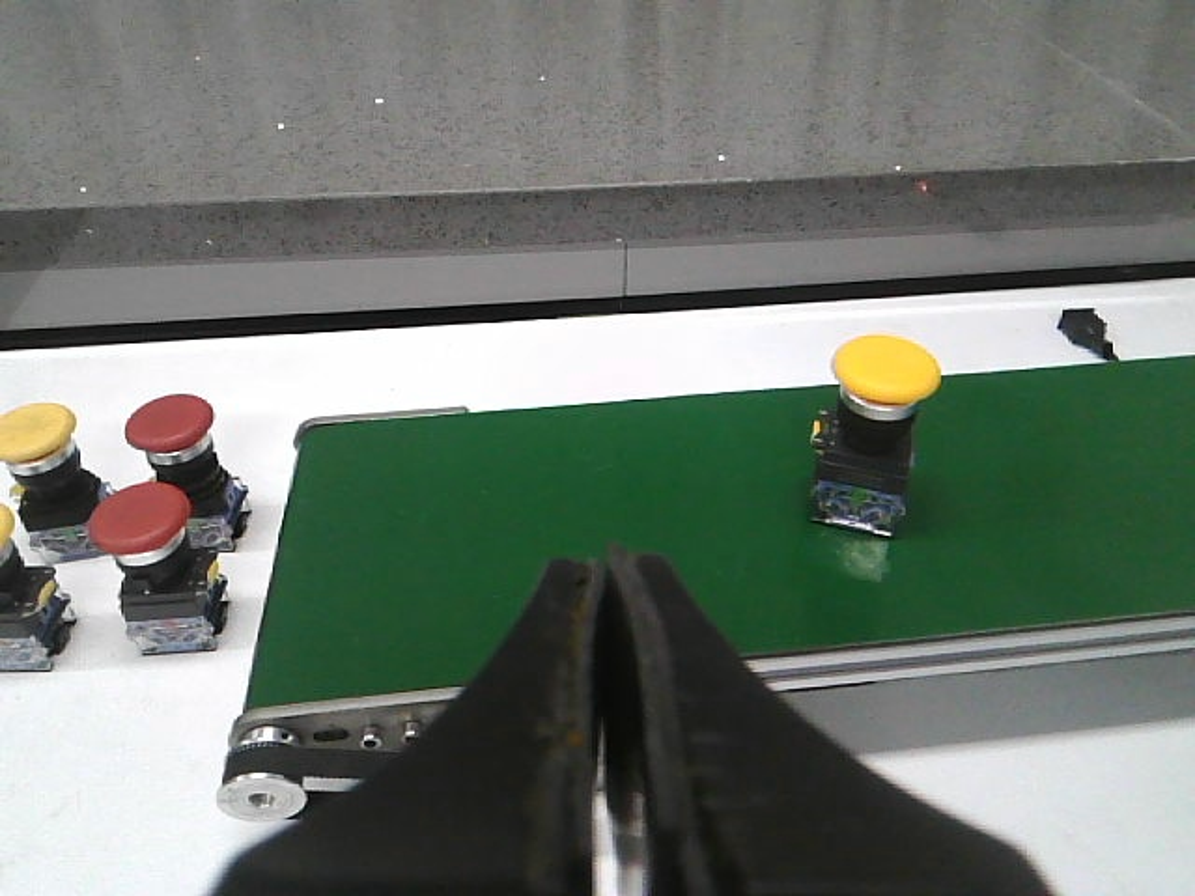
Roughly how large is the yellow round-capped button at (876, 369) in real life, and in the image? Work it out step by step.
Real size ≈ 3.8 cm
Opposite edges: (833, 369), (940, 369)
Size in pixels = 940 - 833 = 107 px
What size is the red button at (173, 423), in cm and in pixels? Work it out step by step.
Real size ≈ 3.7 cm
Opposite edges: (127, 423), (211, 423)
Size in pixels = 211 - 127 = 84 px
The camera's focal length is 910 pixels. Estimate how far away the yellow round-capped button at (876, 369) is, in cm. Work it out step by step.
Distance from the camera = focal length × real size / size in pixels = 910 × 3.8 / 107 = 32.3 cm
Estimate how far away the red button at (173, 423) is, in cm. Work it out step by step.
Distance from the camera = focal length × real size / size in pixels = 910 × 3.7 / 84 = 40.1 cm
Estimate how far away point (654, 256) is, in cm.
60.1
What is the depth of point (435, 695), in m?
0.31
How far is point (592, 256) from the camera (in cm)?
59.5
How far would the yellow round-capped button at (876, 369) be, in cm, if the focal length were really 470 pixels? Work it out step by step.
Distance from the camera = focal length × real size / size in pixels = 470 × 3.8 / 107 = 16.7 cm
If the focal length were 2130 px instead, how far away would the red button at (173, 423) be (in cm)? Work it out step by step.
Distance from the camera = focal length × real size / size in pixels = 2130 × 3.7 / 84 = 93.8 cm
